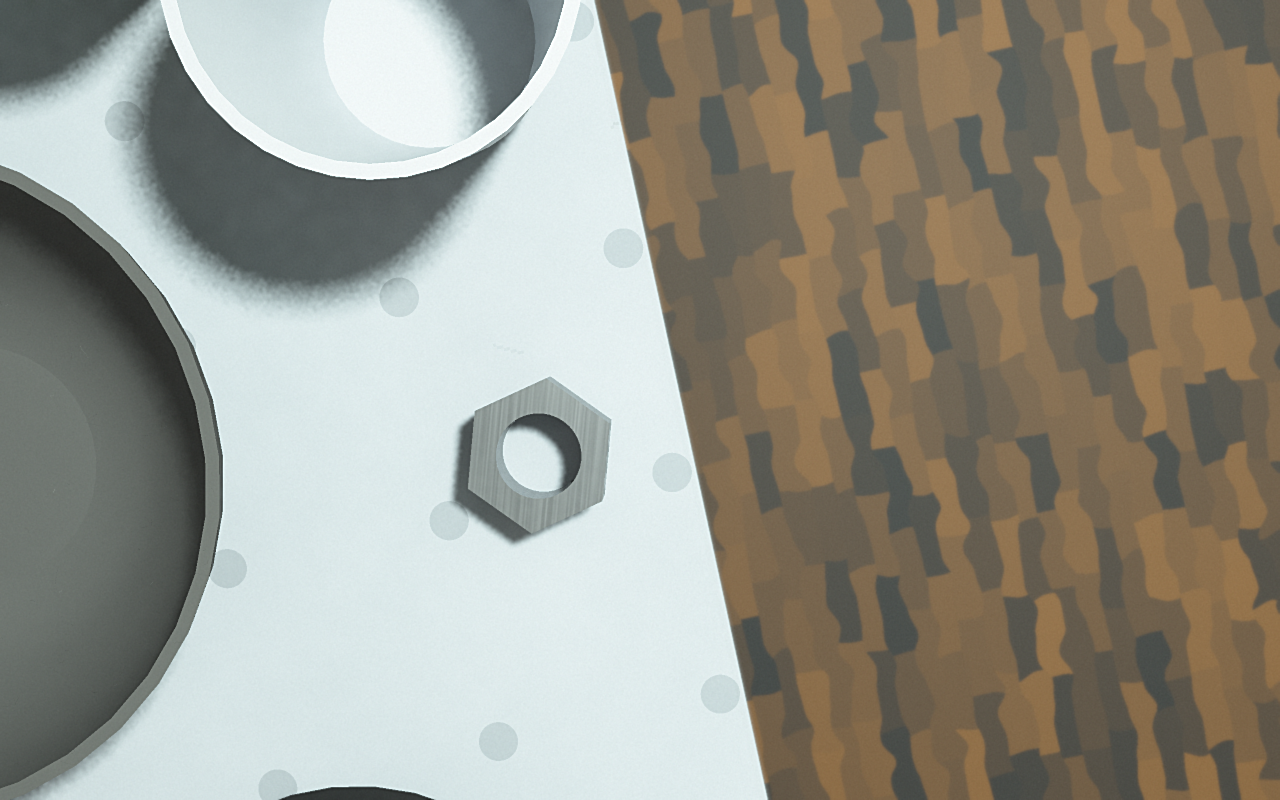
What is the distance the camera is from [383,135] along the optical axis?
0.387 m

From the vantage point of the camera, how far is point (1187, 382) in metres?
1.160

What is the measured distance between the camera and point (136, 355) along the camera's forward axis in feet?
1.244

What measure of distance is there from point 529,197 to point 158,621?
0.133m

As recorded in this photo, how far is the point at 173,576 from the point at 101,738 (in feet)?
0.140

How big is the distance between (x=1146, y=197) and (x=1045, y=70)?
0.385 ft

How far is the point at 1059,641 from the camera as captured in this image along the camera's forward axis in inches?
46.01

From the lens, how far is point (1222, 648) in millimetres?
1168

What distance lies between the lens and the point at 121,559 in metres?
0.388

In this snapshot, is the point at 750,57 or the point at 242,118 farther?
the point at 750,57

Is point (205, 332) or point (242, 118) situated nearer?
point (242, 118)

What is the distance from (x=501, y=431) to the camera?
377 millimetres

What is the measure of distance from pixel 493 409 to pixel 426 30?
0.307ft

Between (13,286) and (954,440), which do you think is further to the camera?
(954,440)

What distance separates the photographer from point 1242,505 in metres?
1.163

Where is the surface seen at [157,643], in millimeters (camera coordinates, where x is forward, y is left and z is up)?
(359, 108, -55)

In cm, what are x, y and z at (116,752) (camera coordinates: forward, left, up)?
(39.8, 13.1, -8.8)

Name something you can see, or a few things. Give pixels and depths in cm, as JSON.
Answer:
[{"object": "nut", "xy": [514, 494], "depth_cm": 37.8}]
